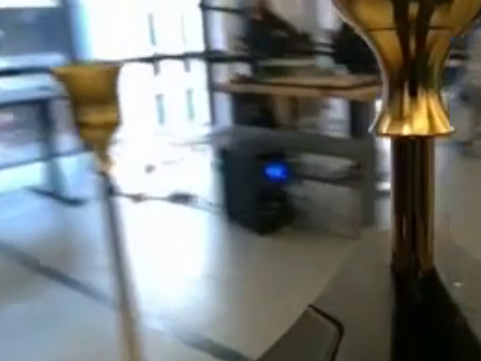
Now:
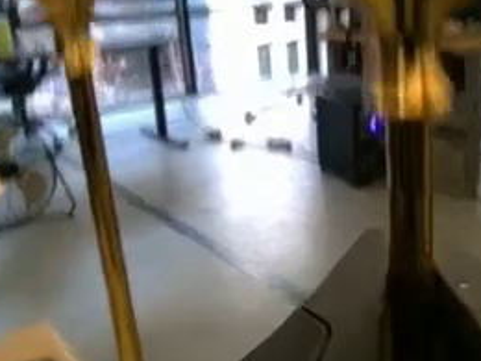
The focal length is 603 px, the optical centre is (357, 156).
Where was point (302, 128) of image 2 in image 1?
[205, 179]
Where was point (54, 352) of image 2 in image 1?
out of view
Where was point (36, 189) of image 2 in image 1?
out of view
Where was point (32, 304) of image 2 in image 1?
out of view
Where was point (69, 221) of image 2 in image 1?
out of view
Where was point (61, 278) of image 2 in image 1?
out of view
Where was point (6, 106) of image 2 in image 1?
out of view
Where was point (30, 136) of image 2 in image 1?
out of view
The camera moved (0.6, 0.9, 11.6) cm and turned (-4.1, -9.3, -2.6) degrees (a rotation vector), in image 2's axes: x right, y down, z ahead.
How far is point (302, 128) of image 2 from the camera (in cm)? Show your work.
Same point in image 1: (205, 179)
Lens distortion: small
Corrected for the turn = (205, 179) rotated by (4.1, 9.3, 2.6) degrees = (306, 131)
Shift in x = 306 - 302 = 4 px, too small to triangulate
Depth: about 451.6 cm
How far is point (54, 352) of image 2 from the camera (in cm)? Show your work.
Same point in image 1: out of view, so can't triangulate
Depth: about 57.5 cm
